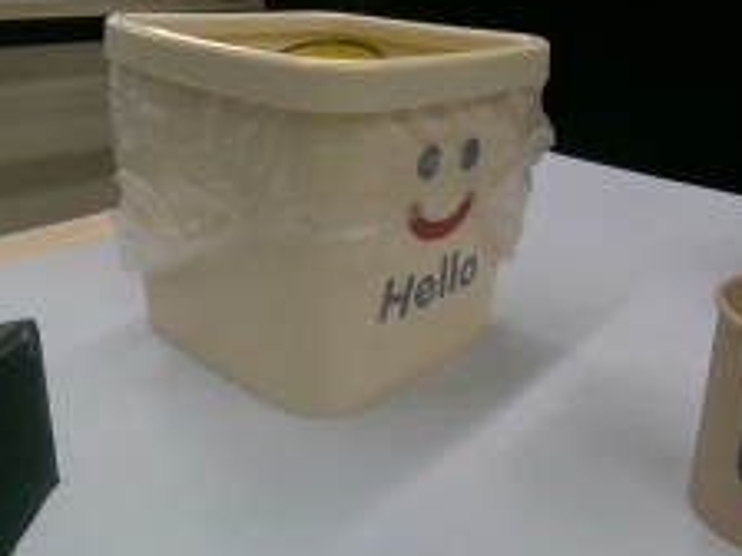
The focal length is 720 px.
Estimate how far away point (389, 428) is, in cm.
29.6
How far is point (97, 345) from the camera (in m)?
0.349
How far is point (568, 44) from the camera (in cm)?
129.7
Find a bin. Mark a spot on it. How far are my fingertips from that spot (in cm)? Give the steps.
Where the fingertips would meet: at (390, 339), depth ~ 11.2 cm
Bin: at (336, 137), depth ~ 24.3 cm
Forward = object depth - fingertip depth = 24.3 - 11.2 = 13.1 cm
Right of the fingertips ~ -0.6 cm
Down from the fingertips ~ -6.1 cm
Distance = sqrt(forward**2 + right**2 + down**2) = sqrt(13.1**2 + (-0.6)**2 + (-6.1)**2) = 14.5 cm
